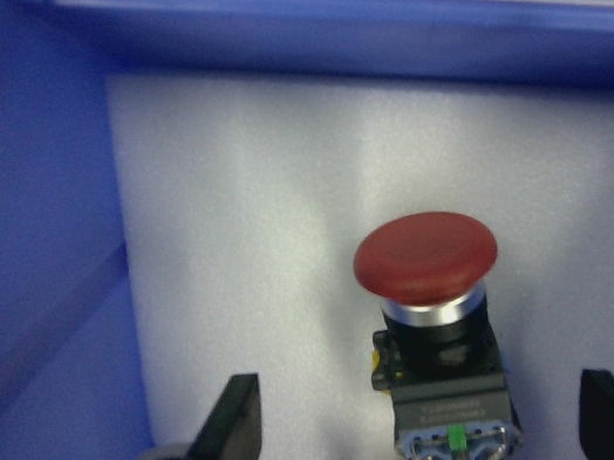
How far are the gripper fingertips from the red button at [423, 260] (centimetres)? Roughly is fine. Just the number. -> 4
